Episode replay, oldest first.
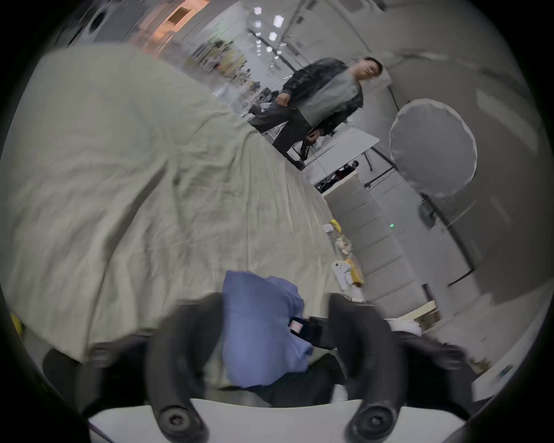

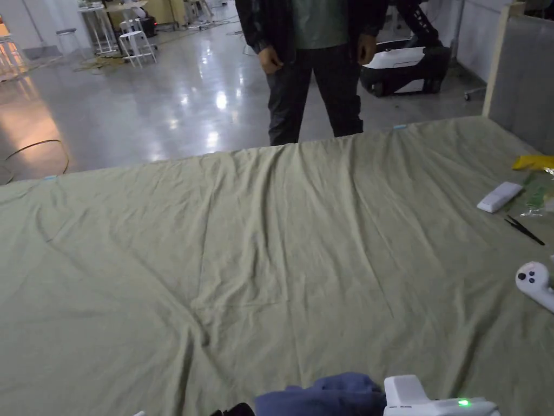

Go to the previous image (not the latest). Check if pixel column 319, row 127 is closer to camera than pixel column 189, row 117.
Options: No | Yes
No
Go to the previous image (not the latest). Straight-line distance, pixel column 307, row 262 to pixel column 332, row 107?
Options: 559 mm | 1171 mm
1171 mm
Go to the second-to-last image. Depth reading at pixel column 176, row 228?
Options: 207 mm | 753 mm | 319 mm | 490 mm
207 mm
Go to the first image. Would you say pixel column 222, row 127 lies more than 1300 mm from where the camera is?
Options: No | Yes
No
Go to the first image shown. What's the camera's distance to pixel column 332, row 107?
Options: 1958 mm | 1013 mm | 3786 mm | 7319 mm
1013 mm
